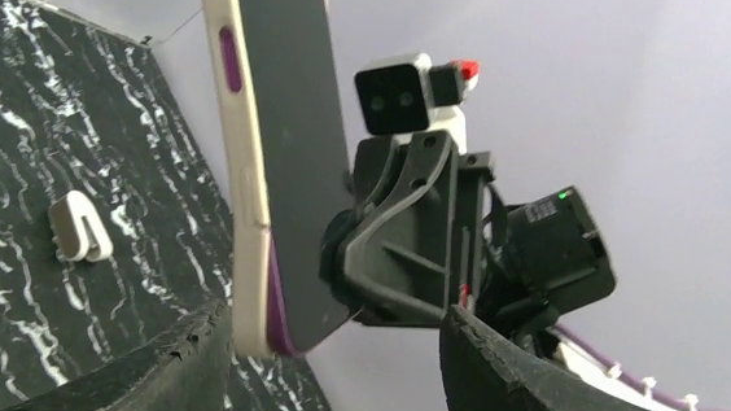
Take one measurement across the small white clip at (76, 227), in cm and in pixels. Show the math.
Physical size ≈ 4.2 cm
Edge pixels: (53, 232), (101, 223)
Apparent size = √((101 − 53)² + (232 − 223)²) = 49 px
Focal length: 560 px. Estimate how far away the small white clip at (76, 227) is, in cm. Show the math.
Depth = focal length × physical size ÷ apparent size = 560 × 4.2 ÷ 49 = 48.0 cm
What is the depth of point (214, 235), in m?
0.752
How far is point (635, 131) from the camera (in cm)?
67.2
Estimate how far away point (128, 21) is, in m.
0.805
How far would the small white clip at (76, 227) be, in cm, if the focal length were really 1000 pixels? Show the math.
Depth = focal length × physical size ÷ apparent size = 1000 × 4.2 ÷ 49 = 85.7 cm
